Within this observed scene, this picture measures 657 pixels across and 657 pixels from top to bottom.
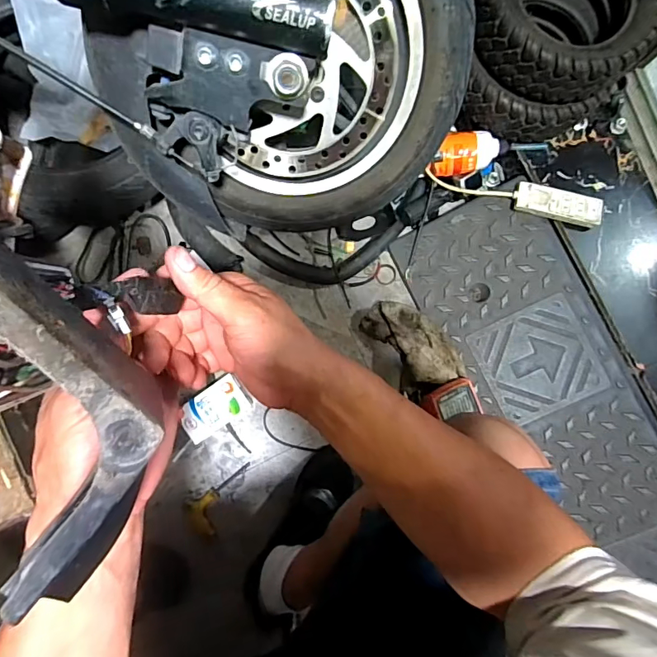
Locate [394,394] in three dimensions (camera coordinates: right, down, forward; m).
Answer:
(0.048, 0.049, 0.342)

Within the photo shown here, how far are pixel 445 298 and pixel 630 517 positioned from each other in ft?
1.55

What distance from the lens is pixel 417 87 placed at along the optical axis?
32.3cm

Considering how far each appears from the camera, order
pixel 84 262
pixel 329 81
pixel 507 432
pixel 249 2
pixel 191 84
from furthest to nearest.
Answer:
pixel 84 262
pixel 507 432
pixel 329 81
pixel 191 84
pixel 249 2

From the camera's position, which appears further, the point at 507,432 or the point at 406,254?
the point at 406,254

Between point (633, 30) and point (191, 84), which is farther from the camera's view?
point (633, 30)

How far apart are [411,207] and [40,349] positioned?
2.326 feet

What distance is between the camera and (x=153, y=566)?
28.29 inches

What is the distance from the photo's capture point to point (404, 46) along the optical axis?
31.1 centimetres

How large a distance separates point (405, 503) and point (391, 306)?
0.47m

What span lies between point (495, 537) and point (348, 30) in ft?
1.14

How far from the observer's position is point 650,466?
76.4cm

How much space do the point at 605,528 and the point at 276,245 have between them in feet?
2.42

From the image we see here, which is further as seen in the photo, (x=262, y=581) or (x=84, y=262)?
(x=84, y=262)

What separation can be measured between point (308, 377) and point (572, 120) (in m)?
0.68

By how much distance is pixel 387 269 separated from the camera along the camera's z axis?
2.705 feet

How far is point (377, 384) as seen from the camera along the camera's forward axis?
0.34 meters

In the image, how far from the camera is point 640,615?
11.41 inches

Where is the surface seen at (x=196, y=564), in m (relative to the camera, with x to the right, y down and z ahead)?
(-0.214, 0.381, 0.749)

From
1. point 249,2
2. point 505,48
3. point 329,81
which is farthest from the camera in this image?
point 505,48

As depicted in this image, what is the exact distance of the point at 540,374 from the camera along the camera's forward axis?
790 mm

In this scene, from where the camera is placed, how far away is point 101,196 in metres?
0.68

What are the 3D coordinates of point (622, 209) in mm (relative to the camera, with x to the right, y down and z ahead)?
(504, -204, 796)
